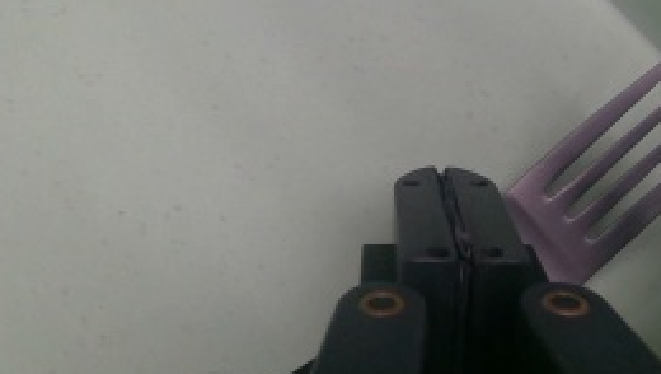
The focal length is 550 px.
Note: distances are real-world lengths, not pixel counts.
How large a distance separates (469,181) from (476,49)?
0.04m

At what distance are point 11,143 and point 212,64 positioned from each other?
44 millimetres

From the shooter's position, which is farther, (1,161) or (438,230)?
(1,161)

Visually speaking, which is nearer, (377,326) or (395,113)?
(377,326)

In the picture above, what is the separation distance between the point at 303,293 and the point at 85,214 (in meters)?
0.05

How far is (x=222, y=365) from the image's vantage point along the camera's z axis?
11.0 cm

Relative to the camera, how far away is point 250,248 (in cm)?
11.4

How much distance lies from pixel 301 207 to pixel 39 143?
0.185 feet

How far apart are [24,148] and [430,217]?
0.09 m

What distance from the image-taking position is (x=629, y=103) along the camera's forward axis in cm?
11.3

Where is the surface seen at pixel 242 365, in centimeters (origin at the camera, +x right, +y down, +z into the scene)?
(-1.7, 3.5, 11.0)

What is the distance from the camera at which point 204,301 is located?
0.11 m

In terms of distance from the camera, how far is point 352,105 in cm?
11.8

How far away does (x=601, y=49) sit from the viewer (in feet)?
0.38

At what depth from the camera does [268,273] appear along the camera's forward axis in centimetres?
11.3

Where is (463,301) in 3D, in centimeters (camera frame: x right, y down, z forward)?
(1.9, 1.6, 7.7)

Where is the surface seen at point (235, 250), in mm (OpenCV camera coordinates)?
(-19, 13, 114)

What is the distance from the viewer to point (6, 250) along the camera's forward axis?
0.12m

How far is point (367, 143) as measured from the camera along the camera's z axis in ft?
0.38

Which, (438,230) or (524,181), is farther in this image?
(524,181)
